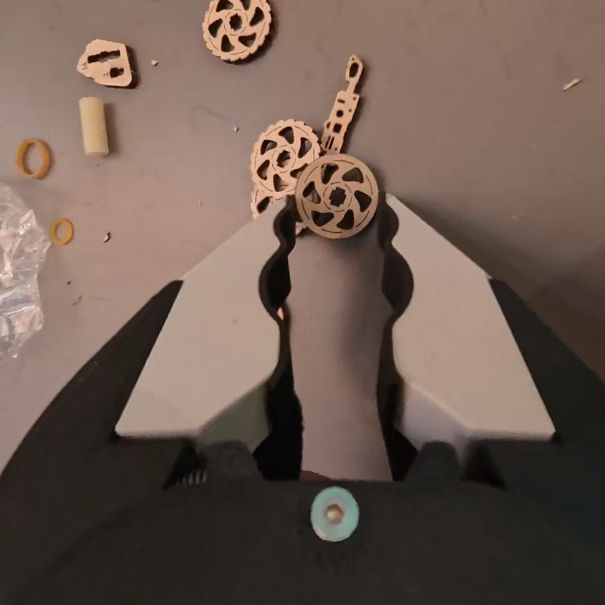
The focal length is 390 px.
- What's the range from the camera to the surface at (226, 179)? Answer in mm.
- around 169 mm
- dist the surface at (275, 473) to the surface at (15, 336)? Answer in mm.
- around 140 mm
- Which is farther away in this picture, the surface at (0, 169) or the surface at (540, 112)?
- the surface at (0, 169)
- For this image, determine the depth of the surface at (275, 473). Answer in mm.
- around 180 mm
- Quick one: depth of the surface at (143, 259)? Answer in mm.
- around 190 mm
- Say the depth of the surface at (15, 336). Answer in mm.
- around 207 mm
